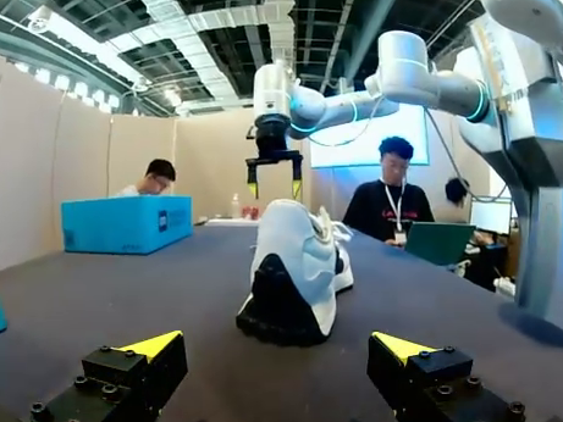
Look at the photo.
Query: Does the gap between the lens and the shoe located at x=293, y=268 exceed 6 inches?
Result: yes
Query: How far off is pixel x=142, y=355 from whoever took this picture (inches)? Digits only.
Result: 2.6
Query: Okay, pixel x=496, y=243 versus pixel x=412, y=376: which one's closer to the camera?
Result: pixel x=412, y=376
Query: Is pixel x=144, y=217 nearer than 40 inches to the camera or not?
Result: yes
